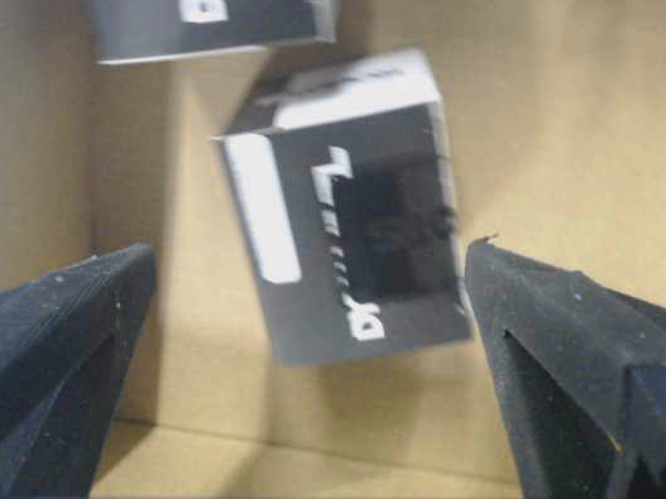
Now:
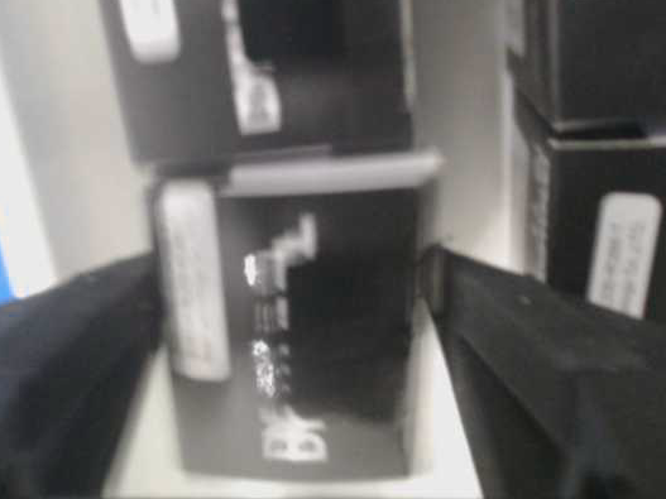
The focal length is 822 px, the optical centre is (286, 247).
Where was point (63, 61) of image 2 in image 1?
out of view
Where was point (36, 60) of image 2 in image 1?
out of view
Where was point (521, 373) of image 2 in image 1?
on the gripper
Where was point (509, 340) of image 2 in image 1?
on the gripper
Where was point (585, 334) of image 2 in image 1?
on the gripper
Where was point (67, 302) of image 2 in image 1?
on the gripper
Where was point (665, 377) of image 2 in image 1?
on the gripper
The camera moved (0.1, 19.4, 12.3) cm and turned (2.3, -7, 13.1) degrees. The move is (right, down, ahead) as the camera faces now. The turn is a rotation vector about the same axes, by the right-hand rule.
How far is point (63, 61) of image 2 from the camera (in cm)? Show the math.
Match in image 1: out of view, so can't triangulate
Estimated depth ≈ 16.6 cm
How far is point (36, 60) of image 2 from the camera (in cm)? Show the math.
Match in image 1: out of view, so can't triangulate
Estimated depth ≈ 16.7 cm
